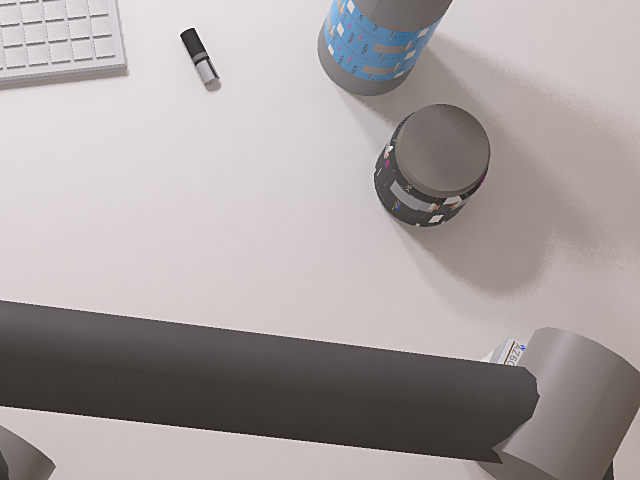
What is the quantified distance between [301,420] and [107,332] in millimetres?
124

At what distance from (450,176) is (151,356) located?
1.741 ft

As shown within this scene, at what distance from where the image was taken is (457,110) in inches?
61.55

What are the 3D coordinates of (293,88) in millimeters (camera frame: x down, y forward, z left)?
(-132, 1649, 23)

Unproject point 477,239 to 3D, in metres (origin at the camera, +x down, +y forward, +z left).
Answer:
(0.000, 1.640, -0.137)

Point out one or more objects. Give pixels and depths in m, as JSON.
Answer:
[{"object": "jar", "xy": [432, 165], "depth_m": 1.548}]

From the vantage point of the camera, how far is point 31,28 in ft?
5.28

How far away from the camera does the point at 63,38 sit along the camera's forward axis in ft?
5.28

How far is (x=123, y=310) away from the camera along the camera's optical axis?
1.57m

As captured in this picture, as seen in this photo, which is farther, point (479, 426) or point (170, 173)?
point (170, 173)

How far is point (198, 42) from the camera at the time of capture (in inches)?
64.25

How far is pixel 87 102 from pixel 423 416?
61.3 cm

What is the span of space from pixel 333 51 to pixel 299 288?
0.20 metres

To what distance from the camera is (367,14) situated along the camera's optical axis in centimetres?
150.3

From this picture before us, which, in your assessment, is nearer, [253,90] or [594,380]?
[594,380]

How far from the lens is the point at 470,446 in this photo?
112.1 centimetres

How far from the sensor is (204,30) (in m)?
1.65
